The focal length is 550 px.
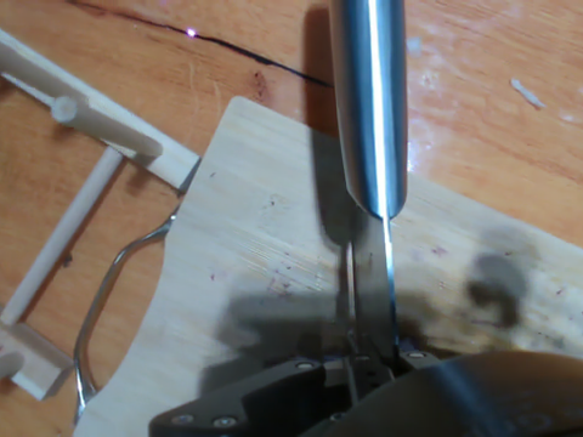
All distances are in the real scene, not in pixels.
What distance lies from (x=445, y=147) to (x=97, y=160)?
0.178 m

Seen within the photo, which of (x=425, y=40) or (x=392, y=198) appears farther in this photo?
(x=425, y=40)

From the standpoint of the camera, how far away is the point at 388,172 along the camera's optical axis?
181 mm

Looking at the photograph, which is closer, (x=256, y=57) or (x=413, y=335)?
(x=413, y=335)

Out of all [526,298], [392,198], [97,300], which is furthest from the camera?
[97,300]

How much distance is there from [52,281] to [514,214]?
237mm

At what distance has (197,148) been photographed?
283 millimetres

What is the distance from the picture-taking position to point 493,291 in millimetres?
258

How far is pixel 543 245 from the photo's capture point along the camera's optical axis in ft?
0.848

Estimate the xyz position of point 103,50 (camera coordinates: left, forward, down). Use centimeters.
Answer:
(9.8, 28.7, -8.8)

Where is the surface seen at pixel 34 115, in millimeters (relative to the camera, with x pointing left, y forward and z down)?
(135, 287, -54)

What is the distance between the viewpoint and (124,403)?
264 mm

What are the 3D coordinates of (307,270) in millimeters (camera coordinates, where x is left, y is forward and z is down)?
(-8, 260, 24)

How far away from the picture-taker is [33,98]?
0.287m

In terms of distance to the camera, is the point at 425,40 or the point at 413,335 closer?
the point at 413,335

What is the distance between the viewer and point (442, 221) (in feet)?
0.852

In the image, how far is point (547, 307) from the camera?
0.257m

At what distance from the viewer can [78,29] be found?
0.288m

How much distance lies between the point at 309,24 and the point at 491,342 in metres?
0.180

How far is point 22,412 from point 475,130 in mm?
271

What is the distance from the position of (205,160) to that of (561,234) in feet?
0.584

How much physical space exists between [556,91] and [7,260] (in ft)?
0.960

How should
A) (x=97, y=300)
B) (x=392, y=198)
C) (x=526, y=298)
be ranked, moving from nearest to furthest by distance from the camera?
(x=392, y=198) → (x=526, y=298) → (x=97, y=300)
